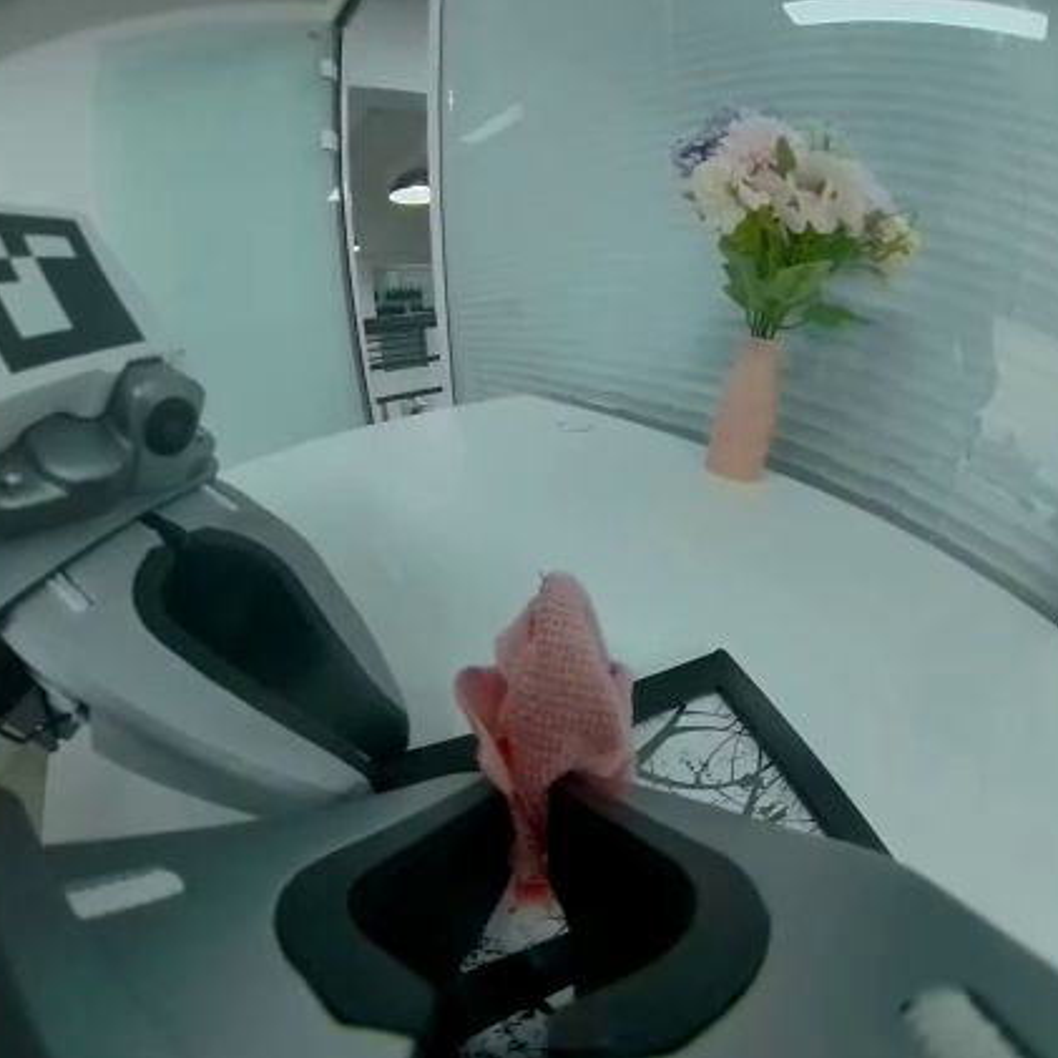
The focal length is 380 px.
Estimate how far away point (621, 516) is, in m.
0.269
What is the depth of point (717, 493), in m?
0.303
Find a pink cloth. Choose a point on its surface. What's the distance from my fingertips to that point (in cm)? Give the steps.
Where the fingertips would meet: at (508, 765), depth ≈ 10.7 cm
Pink cloth: at (554, 712), depth ≈ 10.0 cm
Ahead = object depth - fingertip depth = 10.0 - 10.7 = -0.7 cm
Right of the fingertips ≈ 1.3 cm
Down from the fingertips ≈ -1.9 cm
Straight-line distance = sqrt(ahead^2 + right^2 + down^2) = sqrt((-0.7)^2 + 1.3^2 + (-1.9)^2) = 2.4 cm
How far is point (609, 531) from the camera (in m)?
0.255
